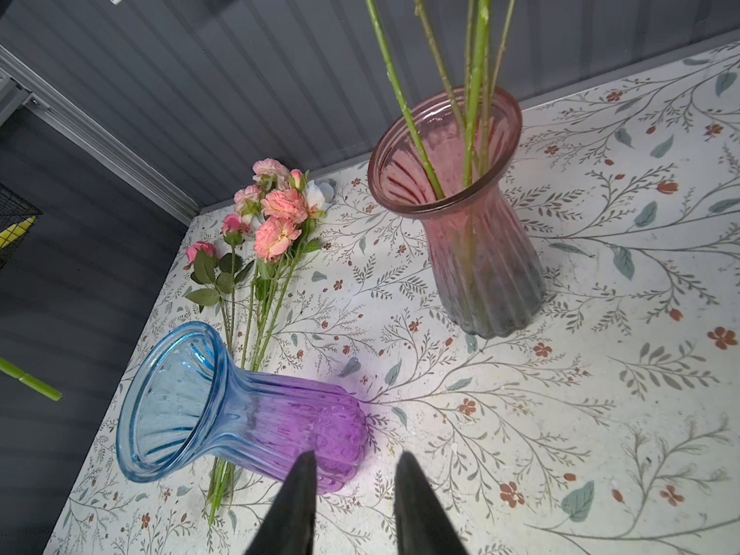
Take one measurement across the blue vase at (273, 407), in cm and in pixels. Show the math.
Actual size ≈ 21.8 cm
Endpoints: (124, 399), (364, 413)
Apparent size = sqrt((364 - 124)^2 + (413 - 399)^2) = 240 px
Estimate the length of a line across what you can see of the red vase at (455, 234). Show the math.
Actual size ≈ 20.7 cm
Endpoints: (437, 95), (469, 332)
Apparent size = sqrt((469 - 437)^2 + (332 - 95)^2) = 239 px
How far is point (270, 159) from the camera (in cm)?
64.9
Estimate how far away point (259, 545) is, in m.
0.06
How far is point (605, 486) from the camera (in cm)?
25.8
